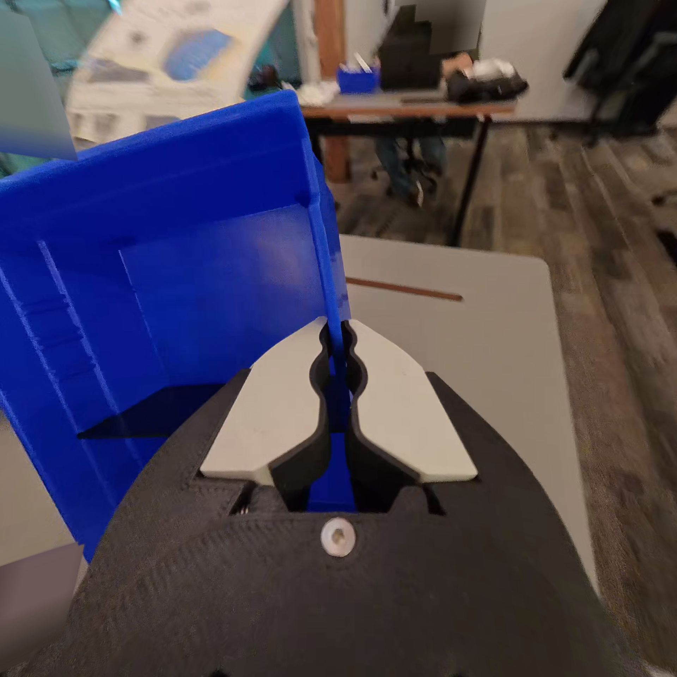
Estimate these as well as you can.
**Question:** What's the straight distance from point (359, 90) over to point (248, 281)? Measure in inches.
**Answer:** Just about 75.1 inches.

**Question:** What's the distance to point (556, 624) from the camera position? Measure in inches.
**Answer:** 1.6 inches, roughly.

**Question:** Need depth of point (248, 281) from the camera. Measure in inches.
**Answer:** Around 8.6 inches.

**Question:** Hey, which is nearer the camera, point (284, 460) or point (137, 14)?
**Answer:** It's point (284, 460).

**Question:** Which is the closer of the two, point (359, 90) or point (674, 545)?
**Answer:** Point (674, 545).

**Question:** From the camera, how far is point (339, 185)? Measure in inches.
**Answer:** Around 108.9 inches.

